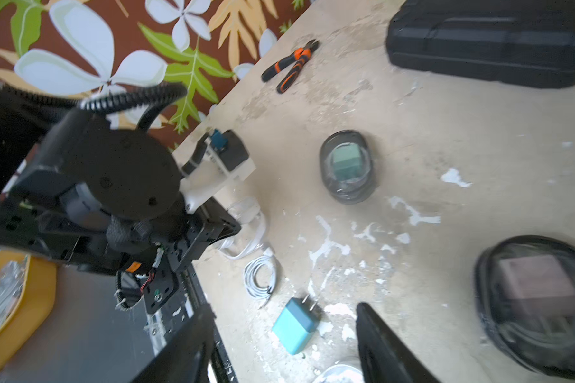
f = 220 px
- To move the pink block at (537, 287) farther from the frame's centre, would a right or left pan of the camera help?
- Left.
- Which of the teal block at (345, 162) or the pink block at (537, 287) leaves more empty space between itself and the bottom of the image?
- The teal block.
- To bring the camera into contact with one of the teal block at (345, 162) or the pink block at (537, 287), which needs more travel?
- The teal block.
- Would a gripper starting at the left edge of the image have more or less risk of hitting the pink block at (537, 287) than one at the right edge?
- Less.
